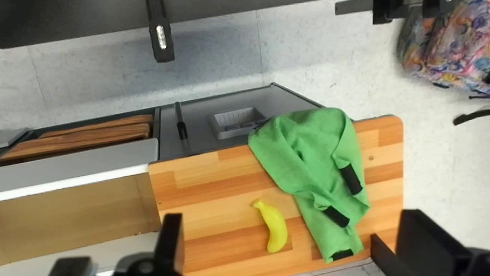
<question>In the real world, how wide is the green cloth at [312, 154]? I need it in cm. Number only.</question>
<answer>11.9</answer>
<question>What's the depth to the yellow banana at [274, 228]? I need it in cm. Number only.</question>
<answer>61.0</answer>
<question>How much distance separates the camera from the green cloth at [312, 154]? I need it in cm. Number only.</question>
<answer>57.0</answer>
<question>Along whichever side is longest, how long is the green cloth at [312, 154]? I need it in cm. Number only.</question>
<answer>20.1</answer>
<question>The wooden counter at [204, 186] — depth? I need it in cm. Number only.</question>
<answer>59.6</answer>
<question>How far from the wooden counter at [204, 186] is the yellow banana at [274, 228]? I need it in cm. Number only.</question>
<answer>12.6</answer>
